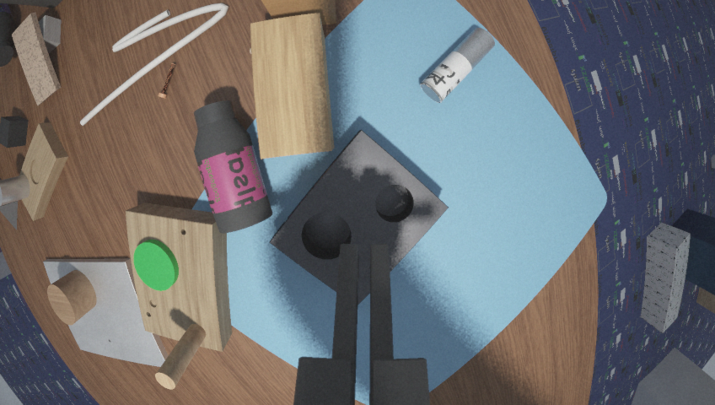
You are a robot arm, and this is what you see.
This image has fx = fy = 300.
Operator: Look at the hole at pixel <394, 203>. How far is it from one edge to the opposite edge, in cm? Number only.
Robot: 2.7
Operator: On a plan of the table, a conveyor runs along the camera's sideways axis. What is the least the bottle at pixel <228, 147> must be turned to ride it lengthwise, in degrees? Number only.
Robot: 76
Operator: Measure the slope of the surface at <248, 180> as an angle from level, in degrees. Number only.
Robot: 51
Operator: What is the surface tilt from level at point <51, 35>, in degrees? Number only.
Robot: 90
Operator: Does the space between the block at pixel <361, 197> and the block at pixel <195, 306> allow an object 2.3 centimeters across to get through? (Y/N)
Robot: Y
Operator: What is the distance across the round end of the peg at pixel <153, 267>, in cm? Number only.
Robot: 4.3
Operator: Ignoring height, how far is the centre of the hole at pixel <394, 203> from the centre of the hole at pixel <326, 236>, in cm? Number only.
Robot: 5.4
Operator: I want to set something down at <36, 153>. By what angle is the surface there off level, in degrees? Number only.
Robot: 0
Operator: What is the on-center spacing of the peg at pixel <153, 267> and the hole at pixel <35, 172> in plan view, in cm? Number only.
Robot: 21.2
